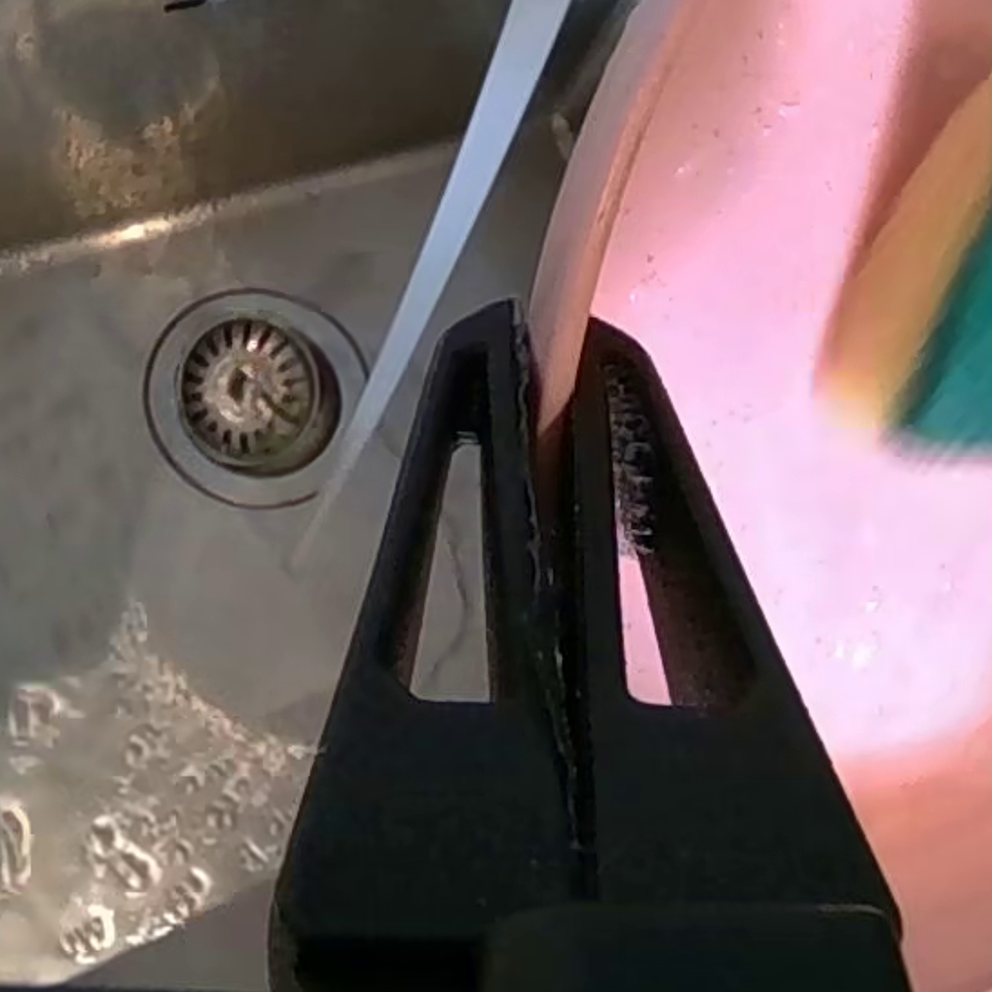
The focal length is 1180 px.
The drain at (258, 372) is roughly 4.0 inches across.
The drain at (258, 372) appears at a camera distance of 24.6 inches.
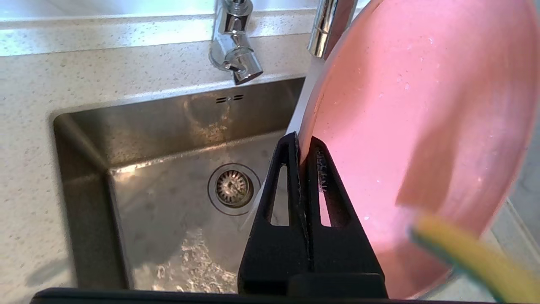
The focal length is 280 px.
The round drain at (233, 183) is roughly 4.2 inches across.
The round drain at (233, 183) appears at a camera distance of 24.4 inches.
